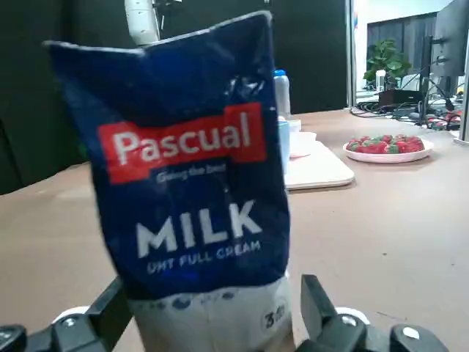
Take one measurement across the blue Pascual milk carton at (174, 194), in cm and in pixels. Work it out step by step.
True size ≈ 6.5 cm
Endpoints: (97, 205), (283, 179)
Apparent size = sqrt((283 - 97)^2 + (205 - 179)^2) = 188 px
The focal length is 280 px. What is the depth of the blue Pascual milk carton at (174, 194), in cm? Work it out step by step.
Depth = focal length * true size / apparent size = 280 * 6.5 / 188 = 9.7 cm
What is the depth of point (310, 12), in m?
1.58
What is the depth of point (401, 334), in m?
0.09
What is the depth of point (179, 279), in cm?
10.2
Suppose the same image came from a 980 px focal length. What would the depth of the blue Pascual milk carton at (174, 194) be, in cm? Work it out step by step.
Depth = focal length * true size / apparent size = 980 * 6.5 / 188 = 33.9 cm
